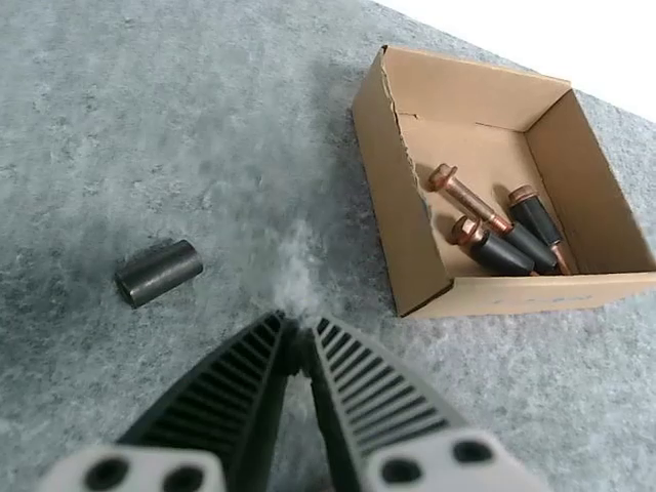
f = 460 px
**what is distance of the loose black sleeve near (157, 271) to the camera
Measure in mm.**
205 millimeters.

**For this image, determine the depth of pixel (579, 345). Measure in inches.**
11.2 inches.

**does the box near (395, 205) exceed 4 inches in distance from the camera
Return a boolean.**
True

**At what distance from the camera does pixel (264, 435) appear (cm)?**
9.6 centimeters.

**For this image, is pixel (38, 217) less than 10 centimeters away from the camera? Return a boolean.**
False

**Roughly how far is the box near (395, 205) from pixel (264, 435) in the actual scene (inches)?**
6.8 inches.

